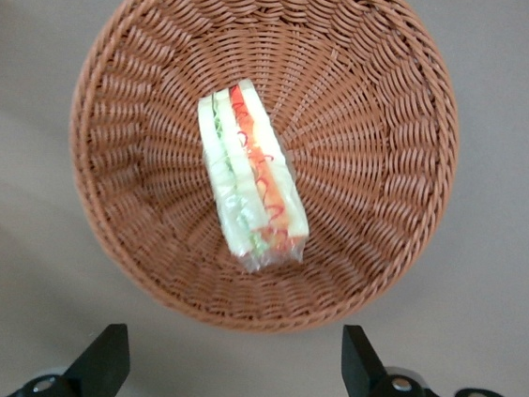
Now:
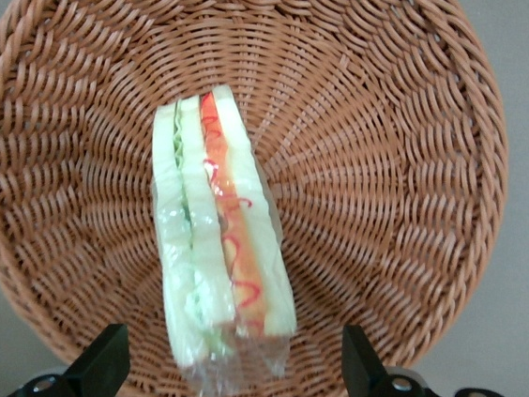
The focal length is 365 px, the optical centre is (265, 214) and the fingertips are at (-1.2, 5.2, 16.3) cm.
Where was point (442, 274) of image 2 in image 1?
[417, 208]
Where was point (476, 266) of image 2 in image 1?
[440, 197]
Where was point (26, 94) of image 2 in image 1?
[107, 96]
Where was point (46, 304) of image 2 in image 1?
[127, 249]
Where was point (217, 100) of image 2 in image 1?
[242, 90]
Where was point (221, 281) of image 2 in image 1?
[257, 203]
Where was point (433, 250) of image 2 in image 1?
[410, 191]
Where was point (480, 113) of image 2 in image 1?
[433, 84]
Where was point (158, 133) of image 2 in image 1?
[202, 116]
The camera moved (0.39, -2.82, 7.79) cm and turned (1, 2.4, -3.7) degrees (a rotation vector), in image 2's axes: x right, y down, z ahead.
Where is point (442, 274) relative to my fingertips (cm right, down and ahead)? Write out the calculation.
In image 1: (417, 208)
Lens distortion: small
Corrected for the turn = (417, 208) rotated by (-1, -2.4, 3.7) degrees = (399, 224)
Parallax in y = 224 - 274 = -50 px
Pixels from centre = 224 - 214 = 10 px
Depth = (focal length · move down - pixels from centre · move ahead) / parallax = (365 · (-2.82) - 10 · 7.79) / (-50) = (-1029.3 - 77.9) / (-50) = -1107.2 / (-50) = 22.1 cm
Right of the camera = (x - centre x) · depth / focal length = (442 - 265) · 22.1 / 365 = 10.7 cm
Down from the camera = (y - centre y) · depth / focal length = (274 - 214) · 22.1 / 365 = 3.6 cm
From the fingertips = (right, down, depth) - fingertips = (10.7, 3.6, 22.1) - (-1.2, 5.2, 16.3) = (11.9, -1.6, 5.8) cm
Between the fingers? no
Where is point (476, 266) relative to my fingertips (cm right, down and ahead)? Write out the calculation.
In image 1: (440, 197)
Lens distortion: small
Corrected for the turn = (440, 197) rotated by (-1, -2.4, 3.7) degrees = (422, 214)
Parallax in x = 422 - 476 = -54 px
Pixels from centre = 422 - 265 = 157 px
Depth = (focal length · move right - pixels from centre · move ahead) / parallax = (365 · 0.39 - 157 · 7.79) / (-54) = (142.35 - 1223.03) / (-54) = -1080.68 / (-54) = 20.0 cm
Right of the camera = (x - centre x) · depth / focal length = (476 - 265) · 20.0 / 365 = 11.6 cm
Down from the camera = (y - centre y) · depth / focal length = (266 - 214) · 20.0 / 365 = 2.8 cm
From the fingertips = (right, down, depth) - fingertips = (11.6, 2.8, 20.0) - (-1.2, 5.2, 16.3) = (12.8, -2.4, 3.7) cm
Between the fingers? no
